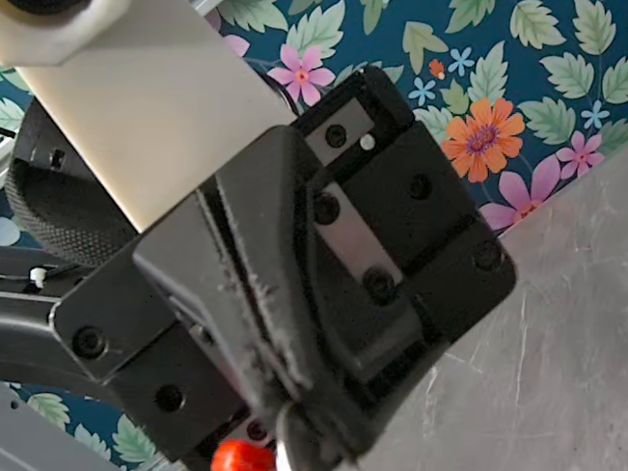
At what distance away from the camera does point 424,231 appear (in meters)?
0.176

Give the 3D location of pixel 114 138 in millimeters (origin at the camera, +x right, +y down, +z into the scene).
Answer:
(-46, -22, 163)

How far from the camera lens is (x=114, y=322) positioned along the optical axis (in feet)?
0.556

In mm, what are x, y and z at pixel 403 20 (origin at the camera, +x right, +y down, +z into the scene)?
(101, -216, 680)

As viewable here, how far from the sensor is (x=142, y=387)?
0.178m

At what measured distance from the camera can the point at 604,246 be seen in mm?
607

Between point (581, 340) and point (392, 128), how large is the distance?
45.1 centimetres

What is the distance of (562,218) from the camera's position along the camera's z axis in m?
0.671

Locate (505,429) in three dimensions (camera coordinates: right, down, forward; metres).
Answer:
(0.169, 0.157, 0.548)

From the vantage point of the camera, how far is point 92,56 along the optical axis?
159 mm

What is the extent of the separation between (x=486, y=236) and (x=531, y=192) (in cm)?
65.6

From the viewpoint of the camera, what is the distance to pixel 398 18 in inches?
26.71

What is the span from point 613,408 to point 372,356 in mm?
426

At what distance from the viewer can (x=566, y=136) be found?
75.3 centimetres

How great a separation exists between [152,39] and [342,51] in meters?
0.553

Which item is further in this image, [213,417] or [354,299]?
[213,417]

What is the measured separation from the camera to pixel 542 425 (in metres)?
0.527

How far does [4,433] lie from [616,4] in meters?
0.687
